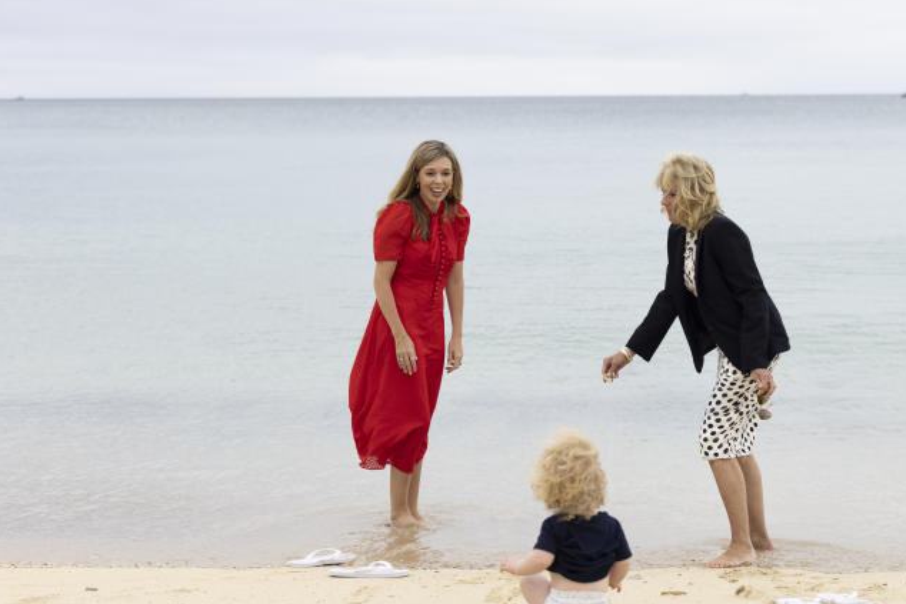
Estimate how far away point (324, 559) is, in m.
5.79
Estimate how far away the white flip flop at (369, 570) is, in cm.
549.6
